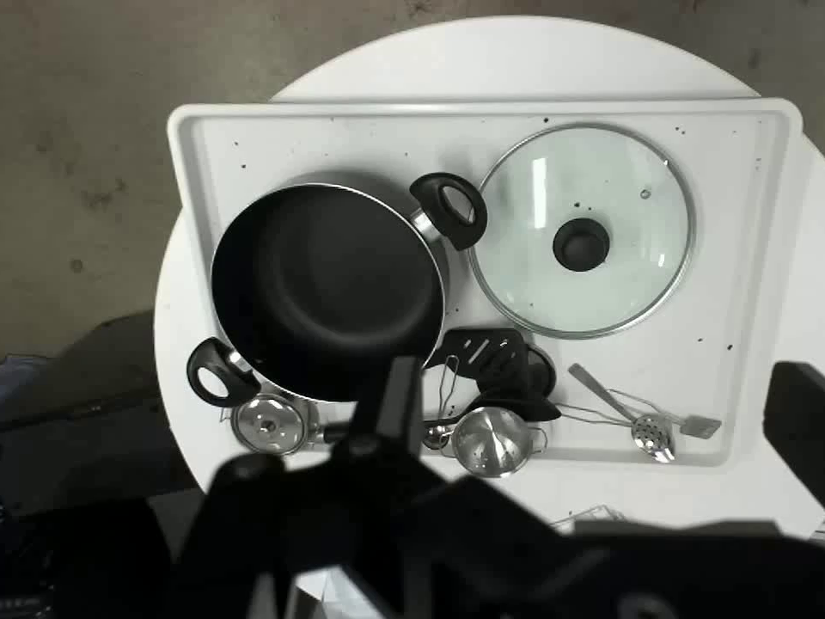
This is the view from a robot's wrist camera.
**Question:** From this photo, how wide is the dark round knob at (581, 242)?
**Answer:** I'd estimate 6.1 cm.

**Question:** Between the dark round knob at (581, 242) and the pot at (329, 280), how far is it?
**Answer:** That's roughly 30.5 cm.

